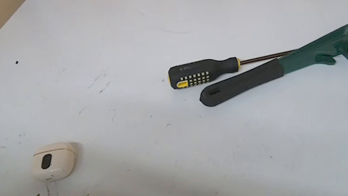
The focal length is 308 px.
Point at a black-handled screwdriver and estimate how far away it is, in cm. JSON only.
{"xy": [200, 74], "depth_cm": 39.4}
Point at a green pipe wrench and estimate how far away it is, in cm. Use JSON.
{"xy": [343, 46], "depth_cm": 37.4}
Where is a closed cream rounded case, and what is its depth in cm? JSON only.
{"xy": [53, 163], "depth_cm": 36.7}
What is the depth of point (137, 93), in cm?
43.3
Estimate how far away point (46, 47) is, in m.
0.550
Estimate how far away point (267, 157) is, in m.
0.331
